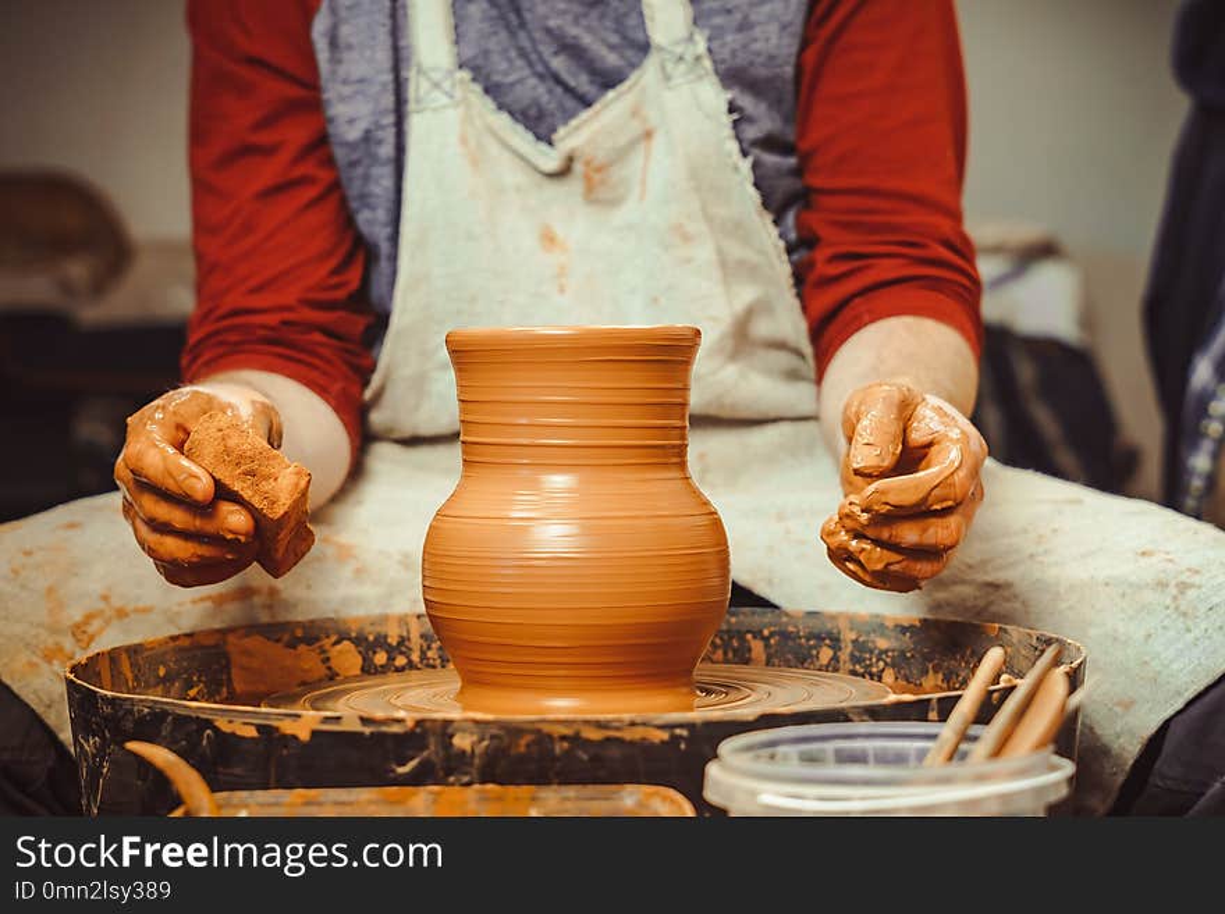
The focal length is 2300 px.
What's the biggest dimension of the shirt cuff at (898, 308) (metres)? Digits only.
0.11
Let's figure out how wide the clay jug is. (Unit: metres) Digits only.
0.16
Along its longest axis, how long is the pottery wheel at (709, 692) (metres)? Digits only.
0.37
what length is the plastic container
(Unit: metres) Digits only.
0.17
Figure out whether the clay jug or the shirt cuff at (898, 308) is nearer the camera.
clay jug
